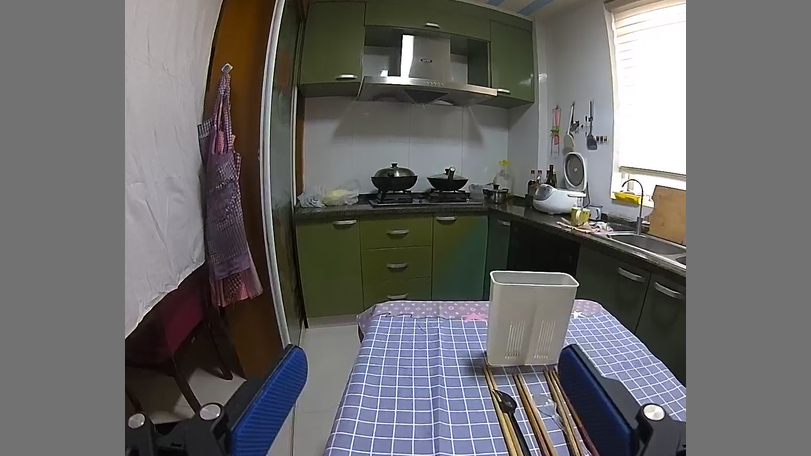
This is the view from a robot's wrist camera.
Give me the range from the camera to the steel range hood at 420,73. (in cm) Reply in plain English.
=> 202 cm or so.
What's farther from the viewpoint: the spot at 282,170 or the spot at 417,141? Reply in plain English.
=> The spot at 417,141 sits farther back.
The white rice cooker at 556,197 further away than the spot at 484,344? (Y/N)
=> Y.
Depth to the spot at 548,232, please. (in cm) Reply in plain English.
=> Estimated at 141 cm.
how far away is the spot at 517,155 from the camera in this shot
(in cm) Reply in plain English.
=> Approximately 243 cm.
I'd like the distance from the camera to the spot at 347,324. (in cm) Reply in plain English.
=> Looks like 200 cm.
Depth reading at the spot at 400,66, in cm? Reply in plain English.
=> Its depth is about 201 cm.
